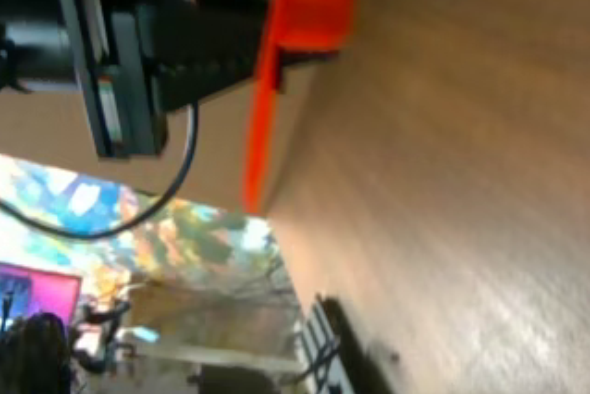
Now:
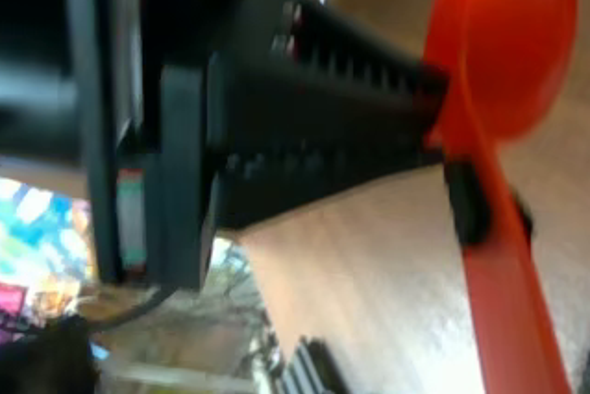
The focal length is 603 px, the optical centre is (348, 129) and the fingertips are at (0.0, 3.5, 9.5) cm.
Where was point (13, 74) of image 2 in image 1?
[32, 28]
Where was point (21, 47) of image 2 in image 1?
[36, 11]
